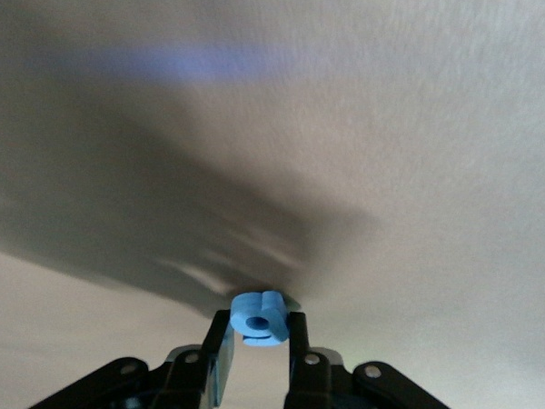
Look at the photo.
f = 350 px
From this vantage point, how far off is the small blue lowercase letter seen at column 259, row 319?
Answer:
15.3 centimeters
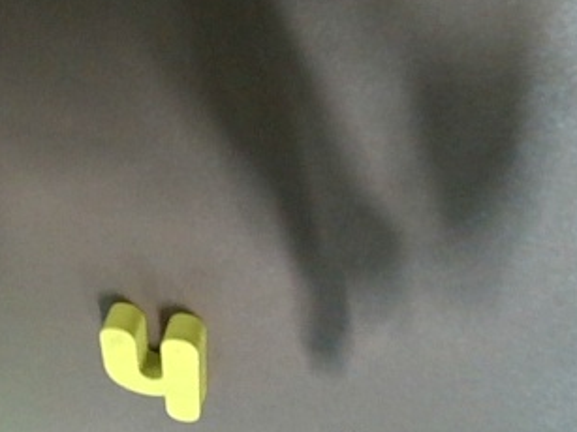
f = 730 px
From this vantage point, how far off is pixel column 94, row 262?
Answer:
15.4 centimeters
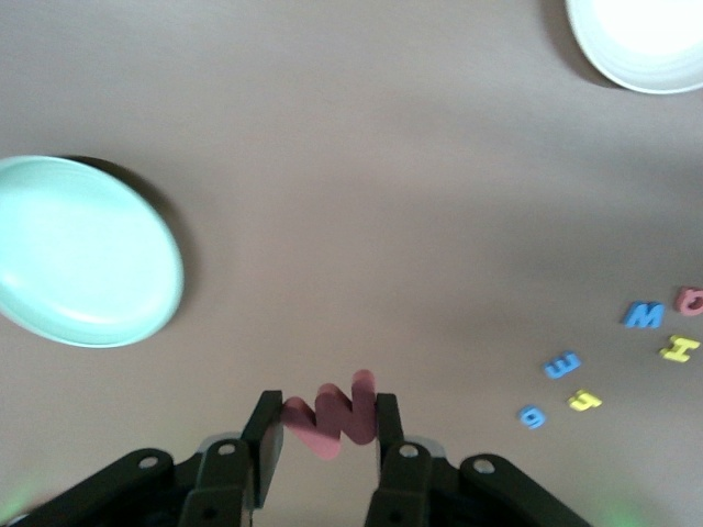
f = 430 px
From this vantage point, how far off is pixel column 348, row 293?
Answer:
45.4 centimeters
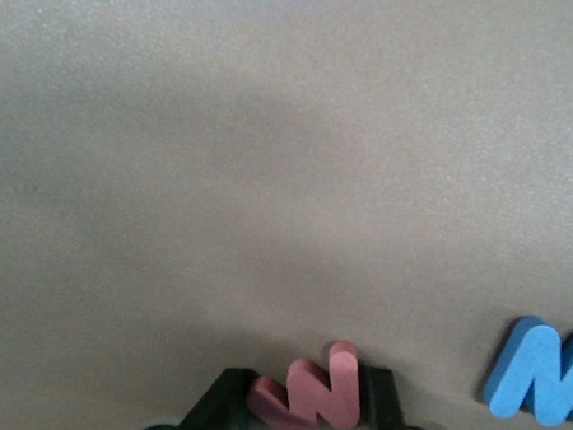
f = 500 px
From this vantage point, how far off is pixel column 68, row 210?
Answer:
15.1 centimeters
